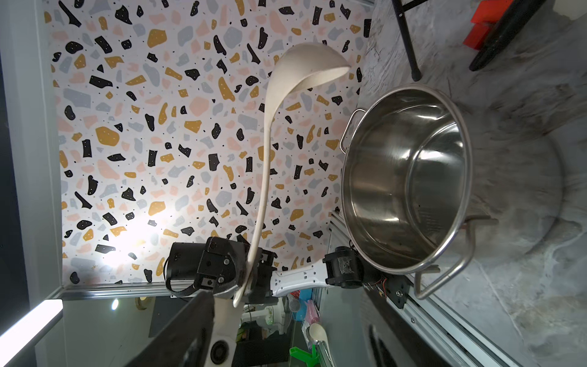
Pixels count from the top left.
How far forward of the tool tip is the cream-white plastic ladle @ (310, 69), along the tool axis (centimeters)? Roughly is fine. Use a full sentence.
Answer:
Projected onto the approach axis, the distance from the fingertips to the cream-white plastic ladle @ (310, 69) comes to 13 cm.
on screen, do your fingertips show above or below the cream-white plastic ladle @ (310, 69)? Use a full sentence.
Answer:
The fingertips appear below the cream-white plastic ladle @ (310, 69) in the 2D image.
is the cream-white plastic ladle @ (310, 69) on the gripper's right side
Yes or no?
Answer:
Yes.
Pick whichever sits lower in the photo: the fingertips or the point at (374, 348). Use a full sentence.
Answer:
In the photo, the point at (374, 348) appears lower than the fingertips.
